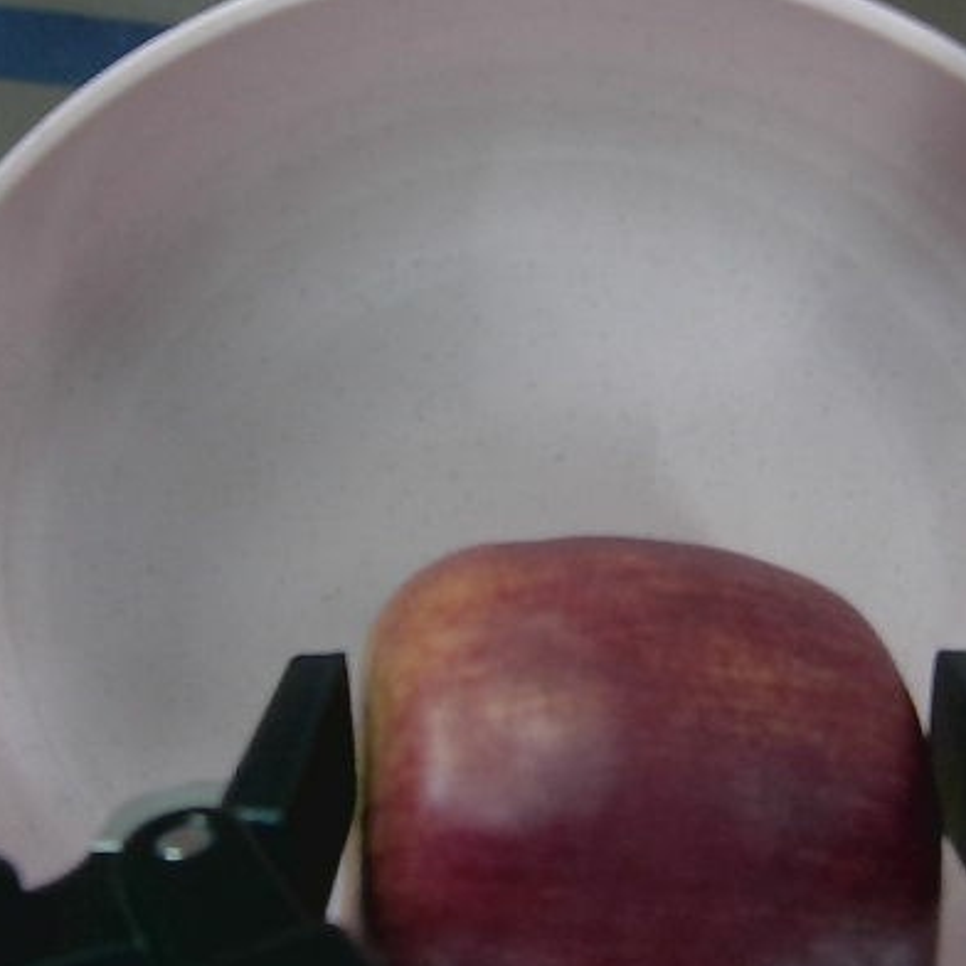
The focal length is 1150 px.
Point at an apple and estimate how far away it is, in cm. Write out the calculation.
Location: (649, 797)
Endpoints: (365, 777), (930, 777)
Span in pixels = 930 - 365 = 565 px
Physical span ≈ 6.0 cm
Depth = focal length · physical span / span in pixels = 1150 · 6.0 / 565 = 12.2 cm
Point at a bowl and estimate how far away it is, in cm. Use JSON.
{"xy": [442, 247], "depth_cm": 16.1}
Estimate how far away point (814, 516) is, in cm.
17.7
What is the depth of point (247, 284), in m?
0.161
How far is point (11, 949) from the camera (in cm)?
9.0
